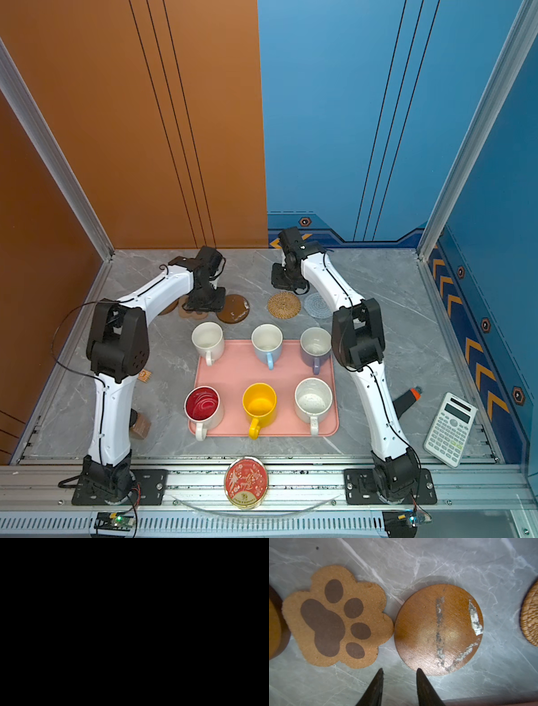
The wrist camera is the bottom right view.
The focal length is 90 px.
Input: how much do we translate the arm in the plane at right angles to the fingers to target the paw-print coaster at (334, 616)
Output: left 76 mm and up 42 mm
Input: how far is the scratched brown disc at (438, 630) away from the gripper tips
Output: roughly 64 mm
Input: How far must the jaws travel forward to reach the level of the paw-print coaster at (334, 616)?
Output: roughly 40 mm
